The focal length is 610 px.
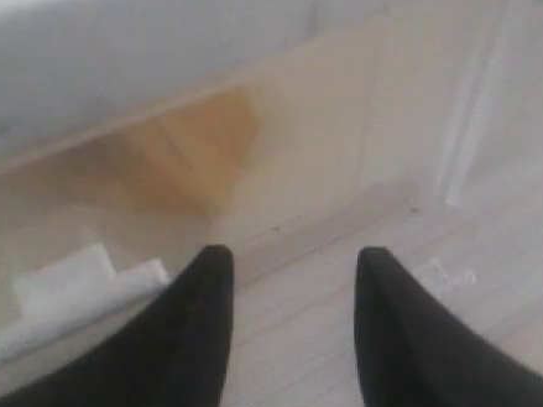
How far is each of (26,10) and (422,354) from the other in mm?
59

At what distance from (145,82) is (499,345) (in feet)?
0.85

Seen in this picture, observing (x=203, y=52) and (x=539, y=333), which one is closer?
(x=203, y=52)

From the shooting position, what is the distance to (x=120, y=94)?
0.07 meters

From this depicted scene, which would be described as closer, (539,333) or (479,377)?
(479,377)

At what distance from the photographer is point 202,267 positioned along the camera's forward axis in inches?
4.07

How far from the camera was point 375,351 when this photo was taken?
0.10 metres

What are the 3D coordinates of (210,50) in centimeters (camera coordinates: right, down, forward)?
(-0.7, -1.9, 7.4)

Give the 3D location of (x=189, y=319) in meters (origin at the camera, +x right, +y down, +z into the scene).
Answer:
(-0.011, 0.016, 0.087)

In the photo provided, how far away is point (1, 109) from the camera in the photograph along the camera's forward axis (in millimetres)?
66

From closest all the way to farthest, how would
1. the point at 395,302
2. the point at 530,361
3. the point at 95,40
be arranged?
the point at 95,40
the point at 395,302
the point at 530,361

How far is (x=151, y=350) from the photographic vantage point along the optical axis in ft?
0.26

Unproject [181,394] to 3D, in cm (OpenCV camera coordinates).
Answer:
(-1.0, 2.0, 6.9)

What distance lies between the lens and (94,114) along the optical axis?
72mm

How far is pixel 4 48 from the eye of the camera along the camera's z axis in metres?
0.06

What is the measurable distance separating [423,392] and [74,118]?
1.97 inches

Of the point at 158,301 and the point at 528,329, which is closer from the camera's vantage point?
the point at 158,301

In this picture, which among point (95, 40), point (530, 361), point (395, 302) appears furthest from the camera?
point (530, 361)

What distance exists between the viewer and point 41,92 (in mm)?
67

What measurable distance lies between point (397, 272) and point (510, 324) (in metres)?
0.20

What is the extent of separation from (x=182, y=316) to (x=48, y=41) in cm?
4.2

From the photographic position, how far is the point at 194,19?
69 mm

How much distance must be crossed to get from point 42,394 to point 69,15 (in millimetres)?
40
